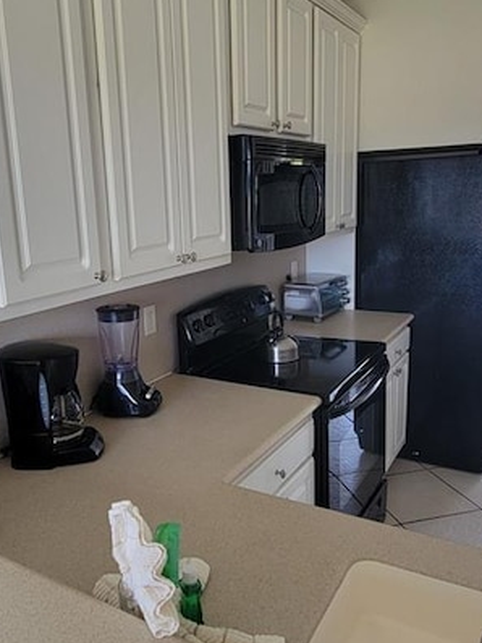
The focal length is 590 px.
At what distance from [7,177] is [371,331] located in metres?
2.05

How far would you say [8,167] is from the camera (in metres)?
1.14

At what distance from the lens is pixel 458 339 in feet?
10.4

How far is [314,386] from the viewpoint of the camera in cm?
205

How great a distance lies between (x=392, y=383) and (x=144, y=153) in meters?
1.86

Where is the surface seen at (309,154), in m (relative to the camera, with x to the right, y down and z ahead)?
(0.27, -0.68, 2.40)

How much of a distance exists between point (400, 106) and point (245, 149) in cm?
142

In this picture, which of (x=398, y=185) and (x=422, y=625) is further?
(x=398, y=185)

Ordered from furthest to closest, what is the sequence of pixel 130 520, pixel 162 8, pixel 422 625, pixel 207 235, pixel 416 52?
pixel 416 52 > pixel 207 235 > pixel 162 8 > pixel 422 625 > pixel 130 520

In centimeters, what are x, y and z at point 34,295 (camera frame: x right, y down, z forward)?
(-45, -6, 122)

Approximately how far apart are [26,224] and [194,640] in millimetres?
846

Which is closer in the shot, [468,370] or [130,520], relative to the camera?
[130,520]

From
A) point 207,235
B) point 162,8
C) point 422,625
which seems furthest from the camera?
point 207,235

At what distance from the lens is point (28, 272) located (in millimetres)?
1205

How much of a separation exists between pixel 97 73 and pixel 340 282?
209cm

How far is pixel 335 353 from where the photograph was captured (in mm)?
2456

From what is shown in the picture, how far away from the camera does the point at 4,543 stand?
1.13m

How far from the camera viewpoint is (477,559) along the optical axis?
41.5 inches

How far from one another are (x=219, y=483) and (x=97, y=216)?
695 millimetres

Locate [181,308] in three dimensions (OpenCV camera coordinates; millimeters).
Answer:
(-239, -51, 2263)

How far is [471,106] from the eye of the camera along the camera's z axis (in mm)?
2857

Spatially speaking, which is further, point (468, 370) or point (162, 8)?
point (468, 370)

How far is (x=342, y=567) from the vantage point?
3.41 ft
